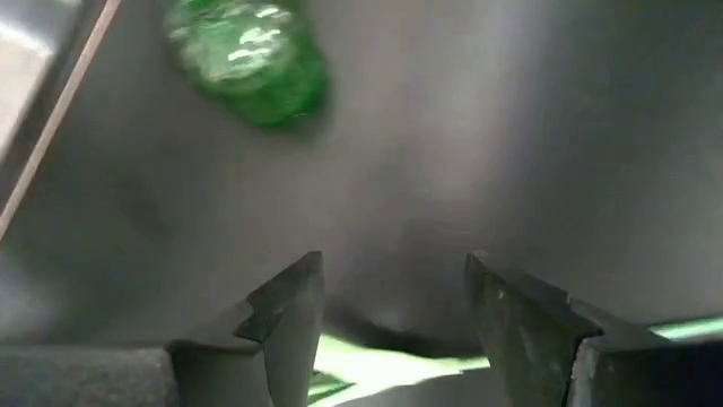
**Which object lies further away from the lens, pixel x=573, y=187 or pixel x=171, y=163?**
Pixel x=171, y=163

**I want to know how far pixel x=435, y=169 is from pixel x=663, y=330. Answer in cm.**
13.0 cm

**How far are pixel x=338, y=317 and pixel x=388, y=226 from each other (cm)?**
5.3 cm

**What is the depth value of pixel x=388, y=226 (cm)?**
19.1 cm

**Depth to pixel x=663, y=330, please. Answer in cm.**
16.9 cm

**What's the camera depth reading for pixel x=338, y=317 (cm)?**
18.9 cm

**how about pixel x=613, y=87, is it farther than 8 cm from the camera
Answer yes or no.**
Yes

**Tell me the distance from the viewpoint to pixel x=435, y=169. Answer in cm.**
19.2 cm

